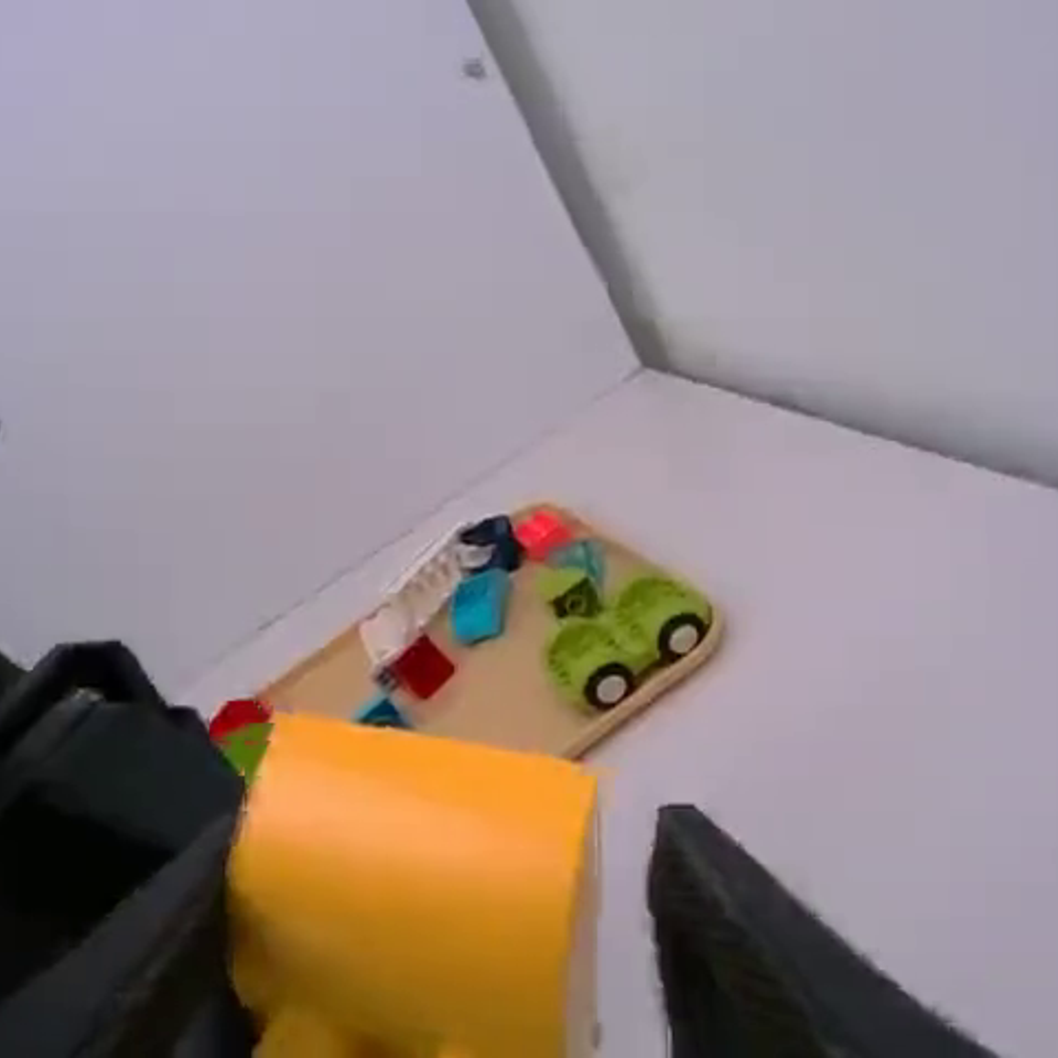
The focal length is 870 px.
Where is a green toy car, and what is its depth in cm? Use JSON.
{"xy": [600, 655], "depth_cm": 47.3}
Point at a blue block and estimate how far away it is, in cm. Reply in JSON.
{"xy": [483, 596], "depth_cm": 60.3}
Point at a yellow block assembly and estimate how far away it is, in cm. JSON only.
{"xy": [415, 871], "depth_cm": 7.3}
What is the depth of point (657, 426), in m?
0.733
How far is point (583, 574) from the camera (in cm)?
54.3
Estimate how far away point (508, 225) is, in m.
0.765
